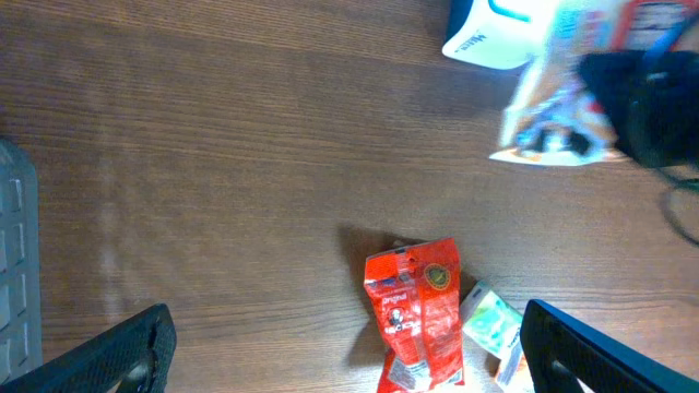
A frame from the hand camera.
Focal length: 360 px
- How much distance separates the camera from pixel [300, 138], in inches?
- 13 in
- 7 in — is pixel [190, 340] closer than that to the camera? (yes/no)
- No
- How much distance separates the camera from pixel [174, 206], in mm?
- 318 mm
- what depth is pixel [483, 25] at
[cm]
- 30 cm
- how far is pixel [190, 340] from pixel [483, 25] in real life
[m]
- 0.39 m
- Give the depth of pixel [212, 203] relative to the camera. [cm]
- 32 cm
